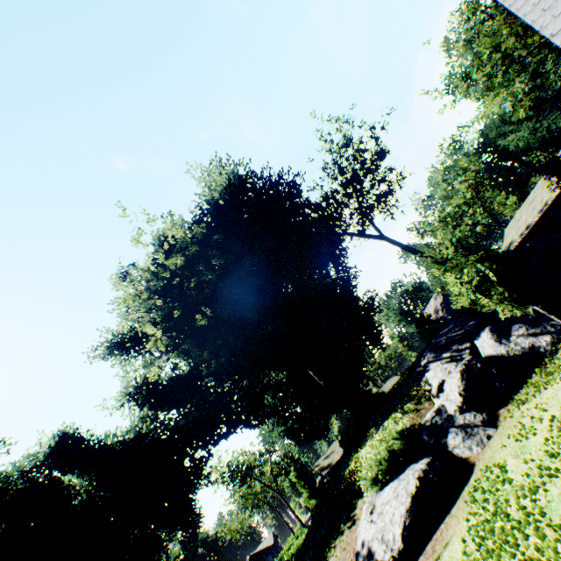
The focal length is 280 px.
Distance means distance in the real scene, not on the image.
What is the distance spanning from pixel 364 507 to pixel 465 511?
3.76m

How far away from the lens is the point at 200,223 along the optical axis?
1019 inches

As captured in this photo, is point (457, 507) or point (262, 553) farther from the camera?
point (262, 553)

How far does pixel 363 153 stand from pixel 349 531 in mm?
24655

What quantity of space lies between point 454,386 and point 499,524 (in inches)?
239

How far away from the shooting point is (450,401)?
10.7m

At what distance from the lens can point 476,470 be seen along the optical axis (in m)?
8.03

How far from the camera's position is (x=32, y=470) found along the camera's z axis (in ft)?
83.7

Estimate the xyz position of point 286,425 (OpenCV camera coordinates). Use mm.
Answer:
(797, 20283, 39219)

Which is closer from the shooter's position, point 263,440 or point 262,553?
point 263,440

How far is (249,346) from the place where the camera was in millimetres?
25406

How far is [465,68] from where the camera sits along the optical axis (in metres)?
69.1

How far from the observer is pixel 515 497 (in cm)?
543

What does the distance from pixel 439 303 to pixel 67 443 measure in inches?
2617

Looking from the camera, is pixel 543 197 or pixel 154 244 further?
pixel 543 197

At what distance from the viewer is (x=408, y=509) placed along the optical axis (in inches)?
318

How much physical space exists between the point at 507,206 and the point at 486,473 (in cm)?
8328

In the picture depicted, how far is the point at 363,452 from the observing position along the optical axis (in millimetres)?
14328

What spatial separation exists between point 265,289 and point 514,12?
83.5 feet

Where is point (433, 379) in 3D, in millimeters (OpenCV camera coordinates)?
(6616, 4303, 12133)

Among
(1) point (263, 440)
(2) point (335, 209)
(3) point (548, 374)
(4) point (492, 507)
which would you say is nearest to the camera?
(4) point (492, 507)

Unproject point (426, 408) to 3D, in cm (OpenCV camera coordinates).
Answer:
(633, 553, 1216)

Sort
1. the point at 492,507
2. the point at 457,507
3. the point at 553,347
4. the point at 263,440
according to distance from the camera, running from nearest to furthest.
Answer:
the point at 492,507
the point at 457,507
the point at 553,347
the point at 263,440
